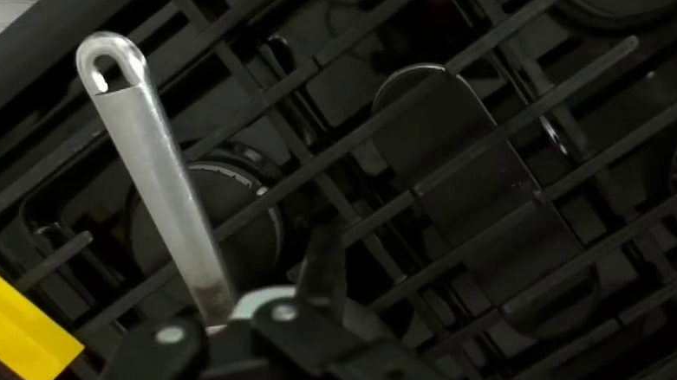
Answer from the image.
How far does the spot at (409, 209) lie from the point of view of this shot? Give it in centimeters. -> 43.1 centimeters
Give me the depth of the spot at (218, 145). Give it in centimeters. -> 42.1 centimeters
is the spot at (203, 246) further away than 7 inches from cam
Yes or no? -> Yes
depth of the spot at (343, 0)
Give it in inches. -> 15.5 inches
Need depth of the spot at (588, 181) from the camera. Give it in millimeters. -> 402 millimeters
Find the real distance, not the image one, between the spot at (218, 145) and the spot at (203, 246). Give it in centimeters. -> 11.3 centimeters
